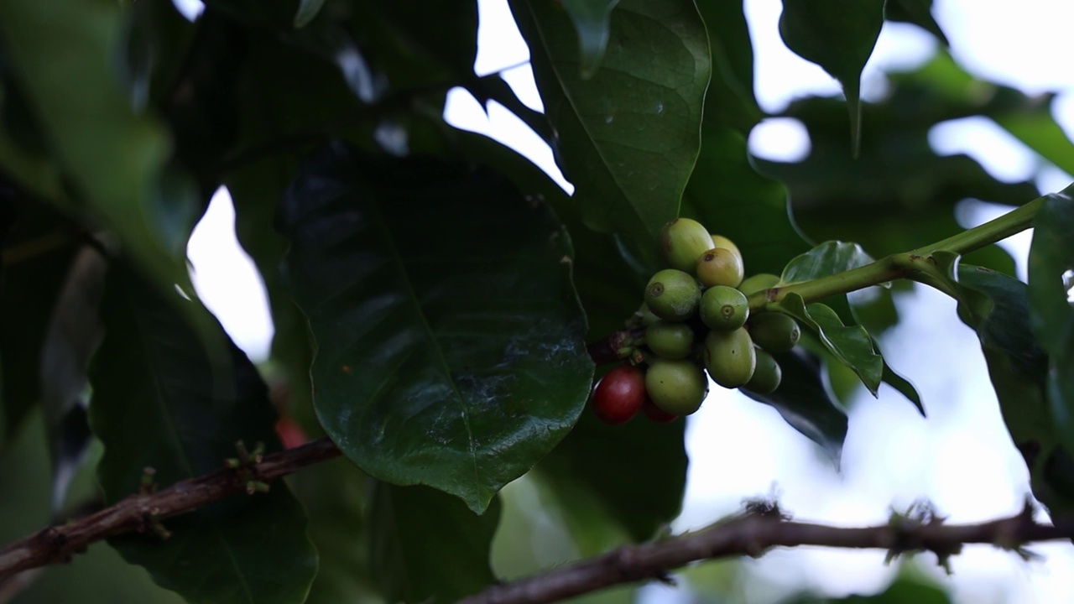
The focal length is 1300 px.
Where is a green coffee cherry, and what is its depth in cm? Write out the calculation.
Position in the image: (675, 386)
Opposite edges: (645, 372), (704, 398)
Size in pixels = sqrt((704 - 645)^2 + (398 - 372)^2) = 64 px
Physical size ≈ 1.5 cm
Distance from the camera = focal length * physical size / size in pixels = 1300 * 1.5 / 64 = 30.5 cm
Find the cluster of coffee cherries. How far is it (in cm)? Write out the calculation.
Position in the image: (694, 332)
Opposite edges: (621, 423), (743, 266)
Size in pixels = sqrt((743 - 621)^2 + (423 - 266)^2) = 199 px
Physical size ≈ 4.7 cm
Distance from the camera = focal length * physical size / size in pixels = 1300 * 4.7 / 199 = 30.7 cm
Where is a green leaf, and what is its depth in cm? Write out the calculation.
Position in the image: (435, 320)
Opposite edges: (338, 145), (516, 477)
Size in pixels = sqrt((516 - 338)^2 + (477 - 145)^2) = 377 px
Physical size ≈ 9.6 cm
Distance from the camera = focal length * physical size / size in pixels = 1300 * 9.6 / 377 = 33.1 cm
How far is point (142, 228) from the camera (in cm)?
22.4
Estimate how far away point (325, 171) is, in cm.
38.2
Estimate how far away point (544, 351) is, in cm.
31.7
